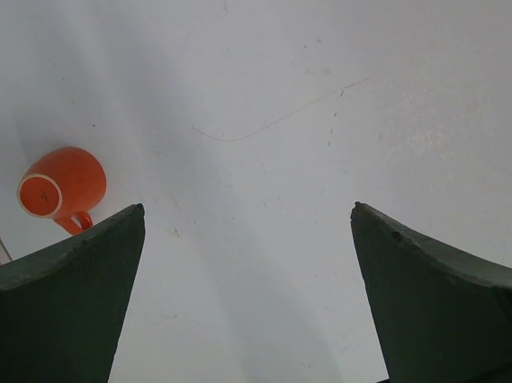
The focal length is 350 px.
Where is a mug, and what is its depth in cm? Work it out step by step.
Location: (62, 187)
Endpoints: (29, 169), (98, 202)
Apparent span = √((98 − 29)² + (202 − 169)²) = 76 px
Physical span ≈ 6.5 cm
Depth = focal length × physical span / apparent span = 350 × 6.5 / 76 = 29.9 cm
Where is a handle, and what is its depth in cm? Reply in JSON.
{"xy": [82, 217], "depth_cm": 32.5}
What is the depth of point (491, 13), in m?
0.296
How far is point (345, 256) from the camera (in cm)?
34.3
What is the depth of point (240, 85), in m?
0.315
